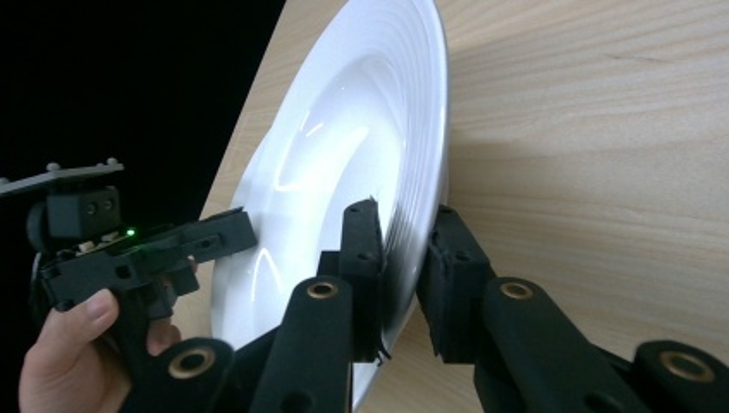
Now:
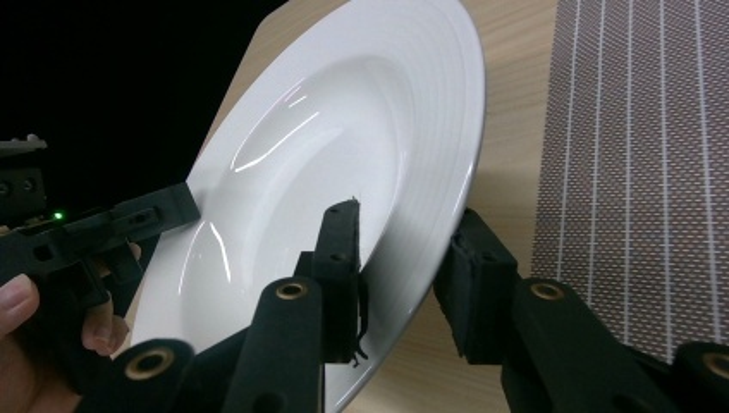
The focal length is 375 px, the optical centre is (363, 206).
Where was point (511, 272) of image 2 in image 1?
on the gripper
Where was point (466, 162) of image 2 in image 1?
moved
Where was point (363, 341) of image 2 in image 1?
on the gripper
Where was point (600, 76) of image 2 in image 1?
out of view
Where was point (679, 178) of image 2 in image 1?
out of view
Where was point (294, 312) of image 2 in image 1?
on the gripper
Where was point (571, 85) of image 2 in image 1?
out of view
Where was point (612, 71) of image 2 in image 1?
out of view
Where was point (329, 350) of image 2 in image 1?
on the gripper
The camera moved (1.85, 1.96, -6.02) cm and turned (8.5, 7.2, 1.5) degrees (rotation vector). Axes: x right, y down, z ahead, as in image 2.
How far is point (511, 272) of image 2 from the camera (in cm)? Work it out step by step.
Same point in image 1: it moves with the camera, so can't triangulate
Depth by eye: about 7.0 cm
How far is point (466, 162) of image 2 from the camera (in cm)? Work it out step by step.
Same point in image 1: it moved, so can't triangulate
Depth by eye: about 8.2 cm
